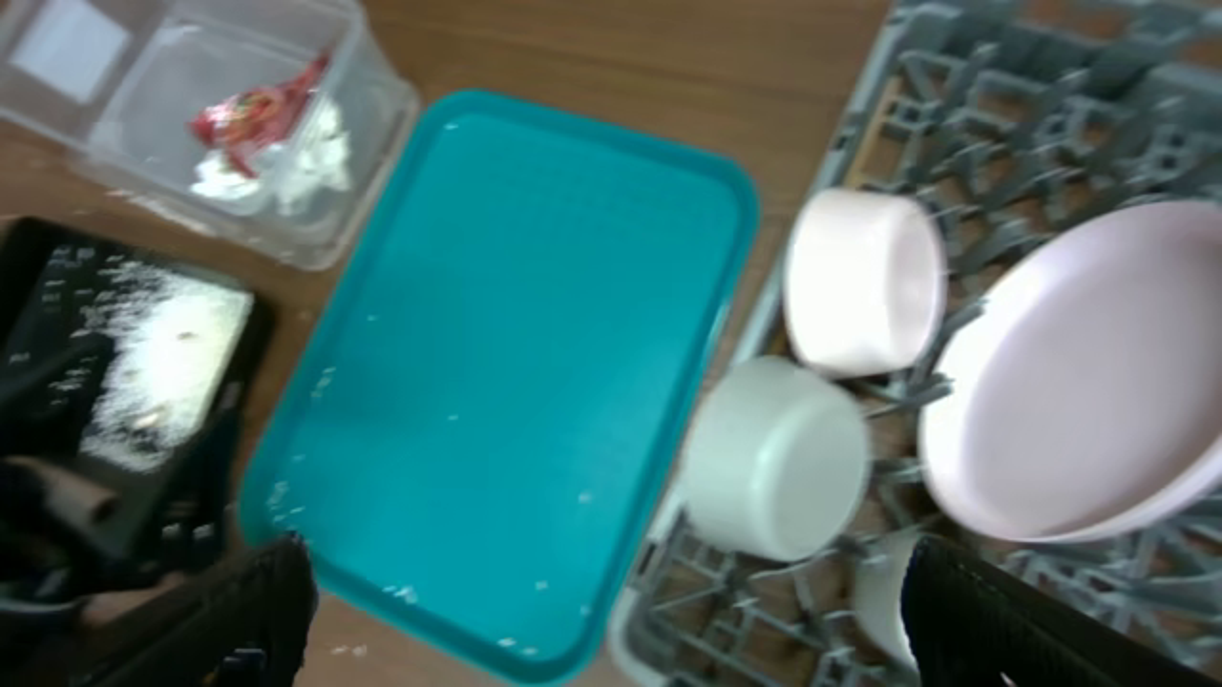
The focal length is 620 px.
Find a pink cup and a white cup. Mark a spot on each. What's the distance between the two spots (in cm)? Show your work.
Pink cup: at (863, 277), depth ≈ 32.7 cm
White cup: at (776, 458), depth ≈ 30.8 cm
Gap in the image plane ≈ 10.6 cm
Depth gap = 32.7 - 30.8 = 1.9 cm
Distance = √(gap in the image plane² + depth gap²) = √(10.6² + 1.9²) = 10.8 cm
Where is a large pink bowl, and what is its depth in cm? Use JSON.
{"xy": [1079, 373], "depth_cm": 33.5}
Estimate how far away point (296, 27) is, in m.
0.530
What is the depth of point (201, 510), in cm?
31.8
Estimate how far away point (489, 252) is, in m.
0.503
